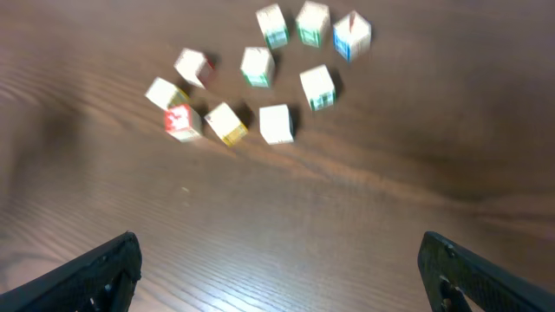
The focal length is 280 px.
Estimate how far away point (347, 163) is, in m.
0.30
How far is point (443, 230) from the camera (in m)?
0.26
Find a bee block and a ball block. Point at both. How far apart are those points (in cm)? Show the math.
Bee block: pixel (316, 82), depth ≈ 29.7 cm
Ball block: pixel (276, 124), depth ≈ 29.3 cm
Difference in the image plane ≈ 6.2 cm
Depth difference = 29.7 - 29.3 = 0.4 cm
Distance = √(difference in the image plane² + depth difference²) = √(6.2² + 0.4²) = 6.2 cm
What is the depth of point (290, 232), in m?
0.29
